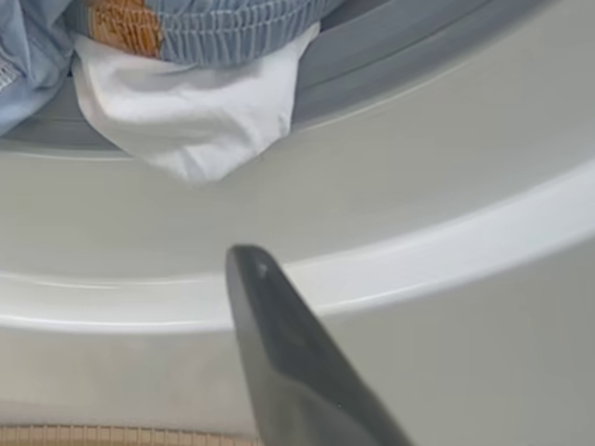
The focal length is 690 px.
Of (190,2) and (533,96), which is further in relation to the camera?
(533,96)

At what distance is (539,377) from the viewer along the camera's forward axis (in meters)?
0.323

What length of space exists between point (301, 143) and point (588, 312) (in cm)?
12.8

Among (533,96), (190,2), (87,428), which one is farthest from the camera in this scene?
(87,428)

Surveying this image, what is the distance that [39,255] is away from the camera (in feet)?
0.802

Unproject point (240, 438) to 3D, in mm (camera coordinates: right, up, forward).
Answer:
(-26, -99, 327)

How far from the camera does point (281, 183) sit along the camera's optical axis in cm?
24.1

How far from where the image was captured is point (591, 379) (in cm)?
32.9

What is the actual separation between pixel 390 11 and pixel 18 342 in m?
0.177

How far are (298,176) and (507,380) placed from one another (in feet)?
0.465

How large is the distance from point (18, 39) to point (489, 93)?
139mm

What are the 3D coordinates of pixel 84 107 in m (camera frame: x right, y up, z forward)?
(-0.060, 0.034, 0.194)

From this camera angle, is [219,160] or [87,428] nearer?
[219,160]

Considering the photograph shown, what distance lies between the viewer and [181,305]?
0.264 metres

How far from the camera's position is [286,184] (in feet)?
0.792

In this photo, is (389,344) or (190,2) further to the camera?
(389,344)

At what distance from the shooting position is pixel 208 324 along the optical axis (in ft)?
0.872

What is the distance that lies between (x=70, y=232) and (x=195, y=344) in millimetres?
68

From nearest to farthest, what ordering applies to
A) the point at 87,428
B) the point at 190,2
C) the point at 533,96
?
the point at 190,2 < the point at 533,96 < the point at 87,428

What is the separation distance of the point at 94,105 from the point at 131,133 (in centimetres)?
1.4

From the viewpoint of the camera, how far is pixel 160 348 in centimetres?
27.1

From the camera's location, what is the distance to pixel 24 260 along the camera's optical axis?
0.245m

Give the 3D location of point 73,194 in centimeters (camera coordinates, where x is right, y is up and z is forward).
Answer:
(-7.4, 1.0, 22.8)
